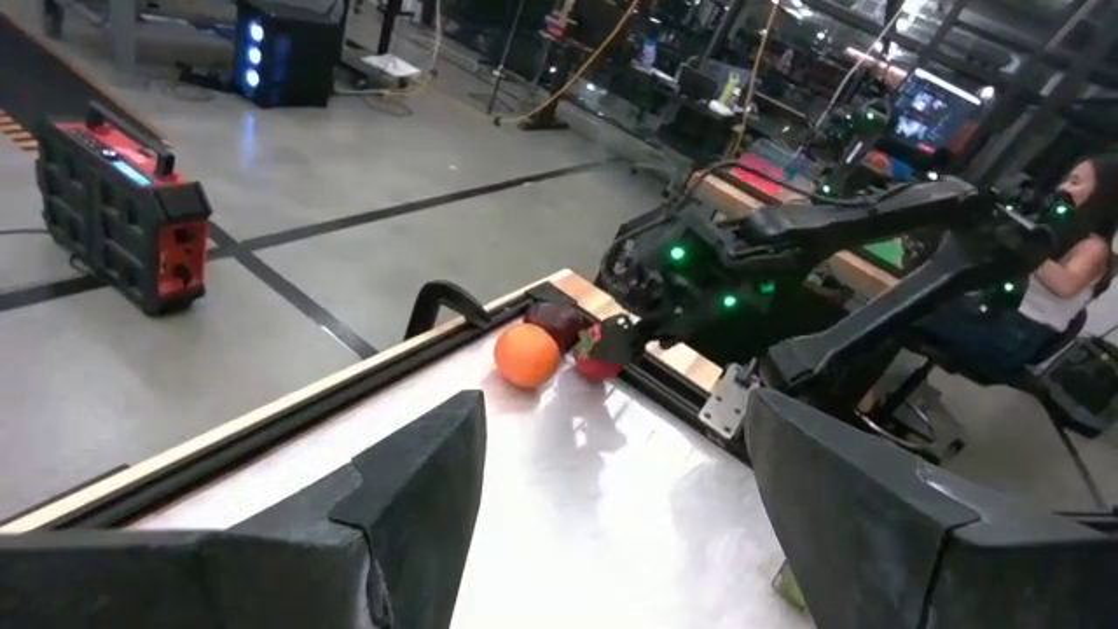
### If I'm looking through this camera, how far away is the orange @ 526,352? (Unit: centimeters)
Approximately 64 cm.

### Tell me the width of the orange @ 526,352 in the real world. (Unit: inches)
Just about 3 in.

